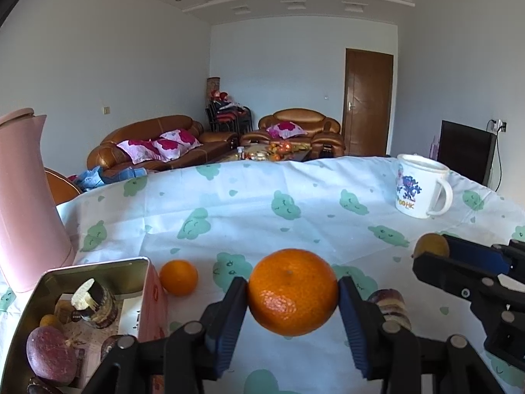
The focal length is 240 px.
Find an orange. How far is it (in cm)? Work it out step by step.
Position in the image: (291, 285)
Edges: (248, 292), (338, 292)
Size in pixels = 338 − 248 = 90 px
Real size ≈ 4.3 cm
Distance = focal length × real size / size in pixels = 240 × 4.3 / 90 = 11.5 cm
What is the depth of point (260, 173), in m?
0.394
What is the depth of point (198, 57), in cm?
327.9
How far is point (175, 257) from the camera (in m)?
0.257
